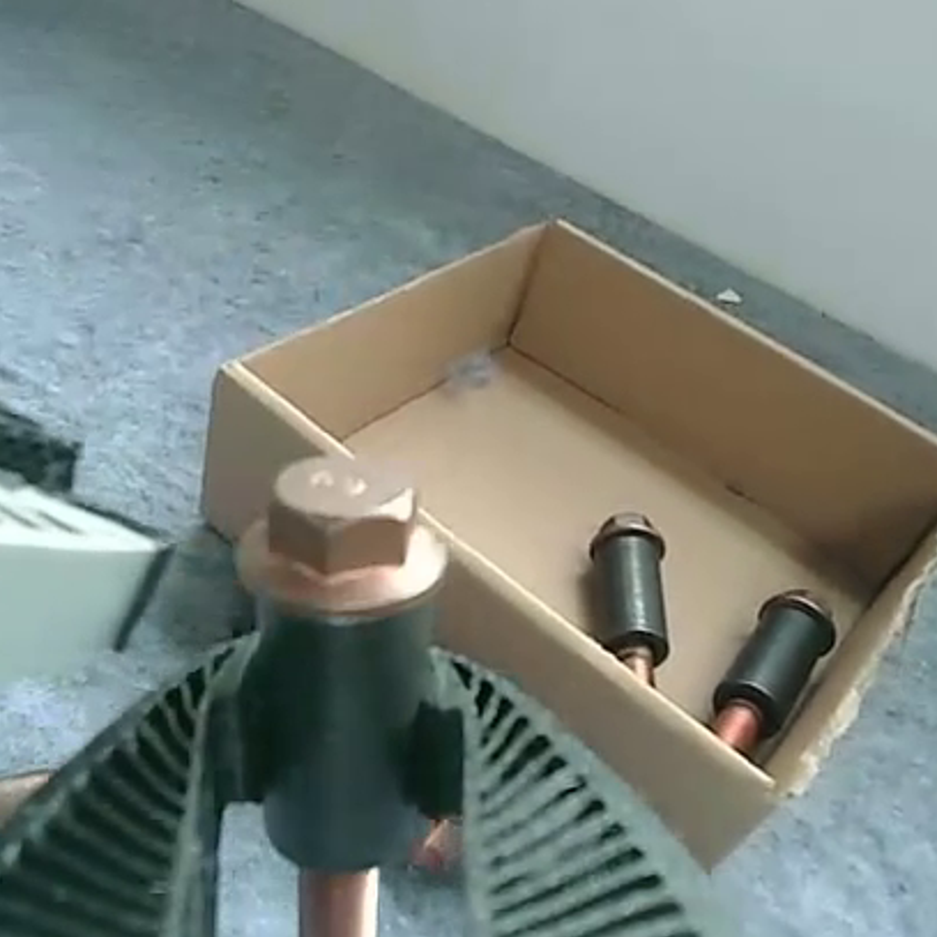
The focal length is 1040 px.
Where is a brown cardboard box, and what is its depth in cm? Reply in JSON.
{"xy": [622, 394], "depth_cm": 35.0}
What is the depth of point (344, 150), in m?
0.475
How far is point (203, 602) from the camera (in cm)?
26.1
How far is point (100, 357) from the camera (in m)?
0.326
